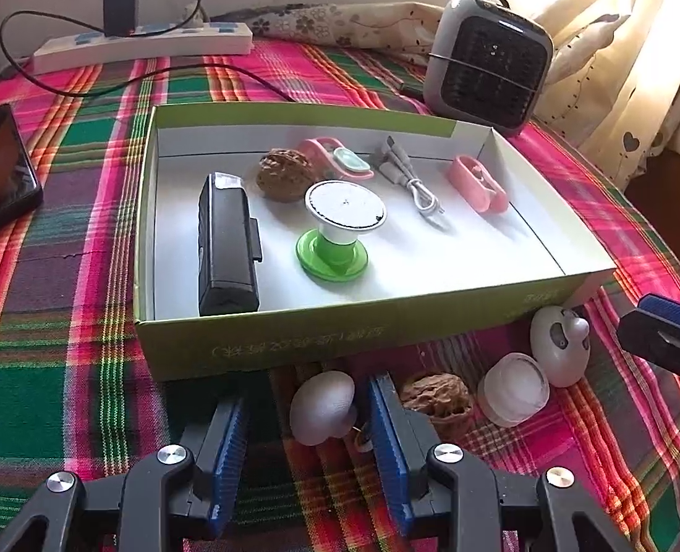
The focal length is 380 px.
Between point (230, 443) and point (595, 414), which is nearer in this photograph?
point (230, 443)

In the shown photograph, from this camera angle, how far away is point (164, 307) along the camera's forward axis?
0.135 metres

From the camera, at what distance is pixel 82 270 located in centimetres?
13.8

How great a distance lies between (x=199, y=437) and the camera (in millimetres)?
82

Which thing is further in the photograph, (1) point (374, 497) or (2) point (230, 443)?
(1) point (374, 497)

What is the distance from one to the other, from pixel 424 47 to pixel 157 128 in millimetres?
448

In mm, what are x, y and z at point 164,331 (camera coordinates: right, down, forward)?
(-48, 15, 96)

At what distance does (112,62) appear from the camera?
309 millimetres

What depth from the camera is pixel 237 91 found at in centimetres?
28.5

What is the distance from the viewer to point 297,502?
0.103 m

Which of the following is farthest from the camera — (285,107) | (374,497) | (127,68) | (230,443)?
(127,68)

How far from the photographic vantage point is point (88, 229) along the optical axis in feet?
0.504

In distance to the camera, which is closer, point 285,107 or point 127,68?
point 285,107

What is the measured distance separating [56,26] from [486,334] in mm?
604

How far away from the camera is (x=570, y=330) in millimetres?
155

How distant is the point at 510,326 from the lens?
0.176 metres

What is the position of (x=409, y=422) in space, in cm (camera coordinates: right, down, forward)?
(1.8, 3.7, 9.2)

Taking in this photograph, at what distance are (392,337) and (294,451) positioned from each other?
2.15 inches

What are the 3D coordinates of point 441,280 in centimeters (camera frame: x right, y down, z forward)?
(5.0, 0.2, 18.5)

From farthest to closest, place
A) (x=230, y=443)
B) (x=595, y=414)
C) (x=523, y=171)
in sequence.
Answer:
(x=523, y=171), (x=595, y=414), (x=230, y=443)

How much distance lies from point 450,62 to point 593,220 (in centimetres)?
19.7

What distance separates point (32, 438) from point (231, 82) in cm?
30.9

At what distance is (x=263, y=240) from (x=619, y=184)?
0.999 meters
